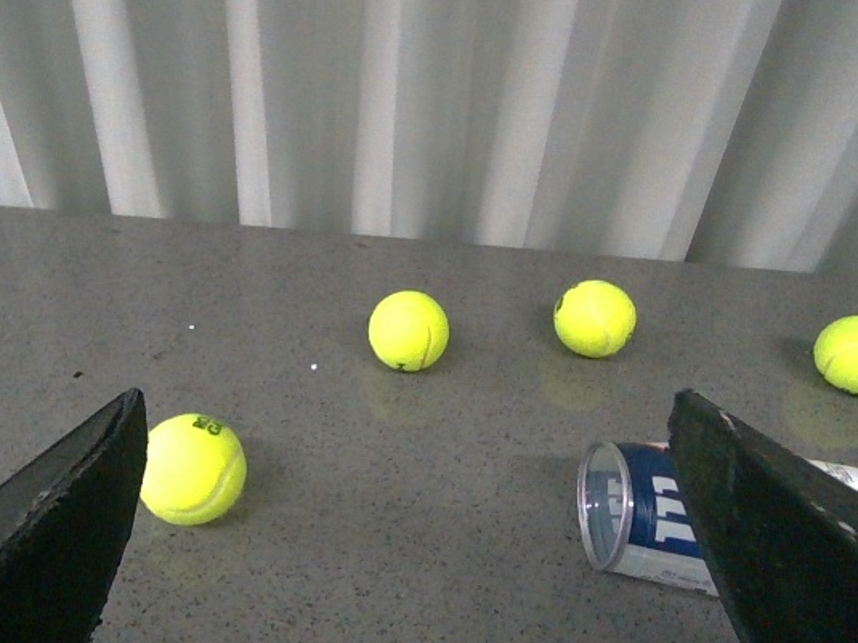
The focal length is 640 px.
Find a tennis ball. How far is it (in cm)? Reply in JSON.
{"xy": [193, 481], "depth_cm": 37.8}
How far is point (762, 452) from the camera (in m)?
0.08
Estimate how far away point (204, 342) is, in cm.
56.8
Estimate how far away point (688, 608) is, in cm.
37.5
